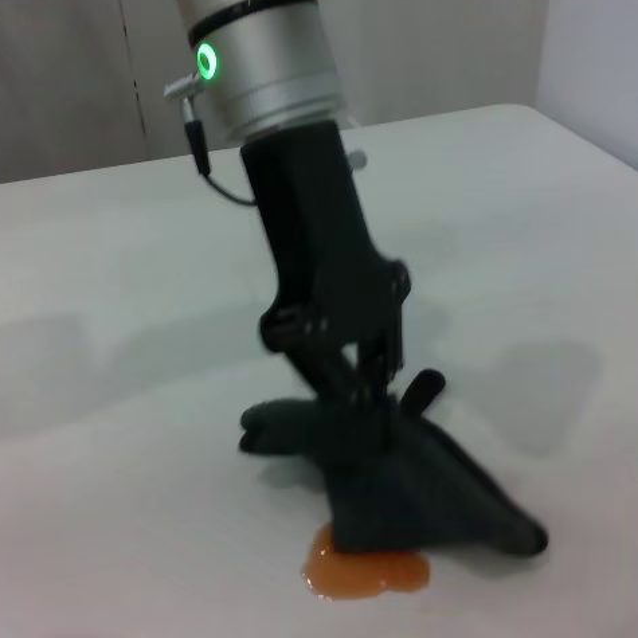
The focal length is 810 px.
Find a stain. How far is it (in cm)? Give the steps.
Position in the image: (367, 572)
Endpoints: (309, 556), (418, 590)
Apparent size = √((418 - 309)² + (590 - 556)²) = 114 px
Real size ≈ 5.0 cm
Distance = focal length × real size / apparent size = 810 × 5.0 / 114 = 35.5 cm
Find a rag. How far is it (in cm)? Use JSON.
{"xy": [419, 485], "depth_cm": 34.8}
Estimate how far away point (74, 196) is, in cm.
68.2
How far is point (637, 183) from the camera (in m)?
0.67
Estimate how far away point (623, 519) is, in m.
0.38
